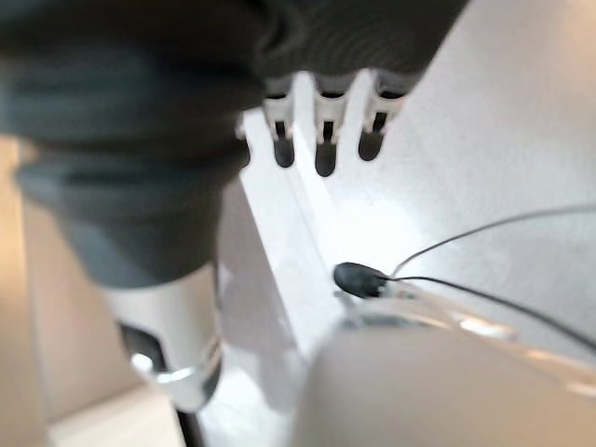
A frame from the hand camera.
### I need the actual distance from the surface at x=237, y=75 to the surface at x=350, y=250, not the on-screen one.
The surface at x=237, y=75 and the surface at x=350, y=250 sit about 60.7 centimetres from each other.

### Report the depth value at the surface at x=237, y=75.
From the lens, the surface at x=237, y=75 is about 5.6 centimetres away.

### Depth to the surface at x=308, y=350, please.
The estimated depth of the surface at x=308, y=350 from the camera is 63.3 centimetres.

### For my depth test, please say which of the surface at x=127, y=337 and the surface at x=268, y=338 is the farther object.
Between the surface at x=268, y=338 and the surface at x=127, y=337, the one that lies farther from the camera is the surface at x=268, y=338.

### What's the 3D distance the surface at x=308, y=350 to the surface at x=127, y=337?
distance from the surface at x=308, y=350 to the surface at x=127, y=337 is roughly 60.0 centimetres

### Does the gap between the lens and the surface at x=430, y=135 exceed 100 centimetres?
no

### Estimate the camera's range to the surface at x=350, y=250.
The surface at x=350, y=250 sits 64.0 centimetres from the camera.

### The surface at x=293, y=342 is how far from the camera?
As far as I can tell, the surface at x=293, y=342 is 64.4 centimetres from the camera.

